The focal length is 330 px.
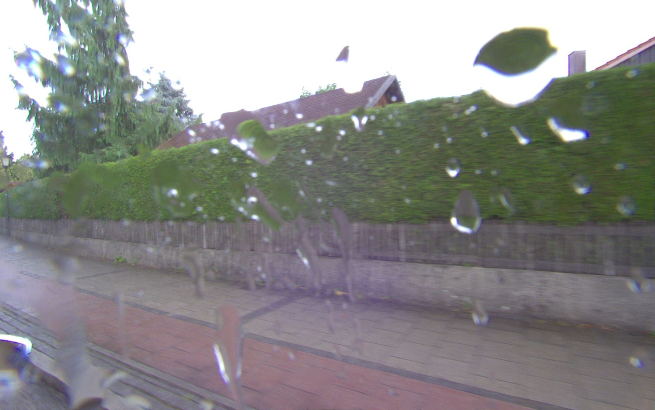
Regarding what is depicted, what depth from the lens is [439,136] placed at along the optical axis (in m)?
4.31

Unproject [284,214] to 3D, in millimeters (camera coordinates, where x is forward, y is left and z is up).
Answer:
(5715, 747, -52)

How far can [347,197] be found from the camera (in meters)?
5.07

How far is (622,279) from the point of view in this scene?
3.42 m

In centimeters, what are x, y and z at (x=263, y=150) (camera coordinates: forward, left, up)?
(594, 113, 103)

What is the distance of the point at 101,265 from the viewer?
8164 mm

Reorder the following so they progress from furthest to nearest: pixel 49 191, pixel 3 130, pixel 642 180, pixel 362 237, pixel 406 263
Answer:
pixel 3 130 > pixel 49 191 > pixel 362 237 > pixel 406 263 > pixel 642 180

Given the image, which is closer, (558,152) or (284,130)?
(558,152)

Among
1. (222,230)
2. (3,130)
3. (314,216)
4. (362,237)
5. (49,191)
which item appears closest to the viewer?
(362,237)

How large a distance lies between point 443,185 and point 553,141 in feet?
4.05

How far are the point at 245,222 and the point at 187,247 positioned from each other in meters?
1.88

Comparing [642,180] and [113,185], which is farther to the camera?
[113,185]

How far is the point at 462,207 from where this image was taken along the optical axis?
419cm

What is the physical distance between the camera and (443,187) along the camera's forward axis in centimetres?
427

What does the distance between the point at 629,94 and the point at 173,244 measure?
7.85 metres

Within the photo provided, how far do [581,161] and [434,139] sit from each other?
1583 mm

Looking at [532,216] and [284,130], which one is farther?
[284,130]

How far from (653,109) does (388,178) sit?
9.07ft

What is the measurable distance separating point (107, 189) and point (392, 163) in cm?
819

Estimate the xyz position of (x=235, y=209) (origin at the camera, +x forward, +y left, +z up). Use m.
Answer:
(6.33, 1.75, 0.03)

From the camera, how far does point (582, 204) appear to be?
11.7 feet

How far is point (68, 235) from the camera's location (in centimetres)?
1127

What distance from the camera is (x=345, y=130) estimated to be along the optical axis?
5.04 metres
